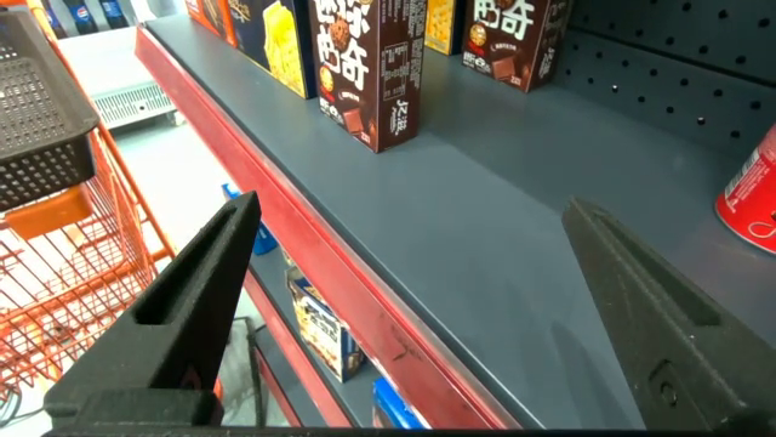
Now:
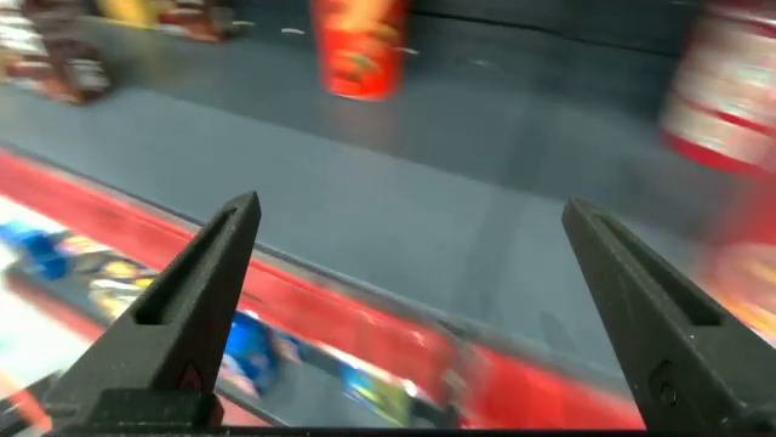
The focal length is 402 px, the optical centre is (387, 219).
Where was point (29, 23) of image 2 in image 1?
[362, 55]
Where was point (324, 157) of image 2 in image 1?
hidden
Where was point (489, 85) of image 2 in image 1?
out of view
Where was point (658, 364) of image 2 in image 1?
on the gripper
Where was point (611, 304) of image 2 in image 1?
on the gripper
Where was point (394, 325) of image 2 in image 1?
out of view
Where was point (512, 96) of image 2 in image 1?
out of view
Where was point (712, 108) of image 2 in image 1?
out of view
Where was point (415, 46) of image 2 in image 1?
out of view
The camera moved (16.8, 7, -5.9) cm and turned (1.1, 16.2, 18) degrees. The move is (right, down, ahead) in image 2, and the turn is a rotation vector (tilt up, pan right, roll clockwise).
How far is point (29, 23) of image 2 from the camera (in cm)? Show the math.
Match in image 1: (362, 55)
Lens distortion: small
With the camera's turn undone = (362, 55) rotated by (-1.1, -16.2, -18) degrees = (192, 87)
Shift in x = 192 - 29 = 163 px
Pixels from centre = 192 - 387 = -195 px
Depth = (focal length * move right - pixels from centre * move ahead) / shift = (402 * 16.8 - (-195) * (-5.9)) / 163 = (6753.6 - 1150.5) / 163 = 5603.1 / 163 = 34.4 cm
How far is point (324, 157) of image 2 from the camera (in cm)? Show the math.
Match in image 1: hidden, so can't triangulate
Depth by eye ~ 32.8 cm
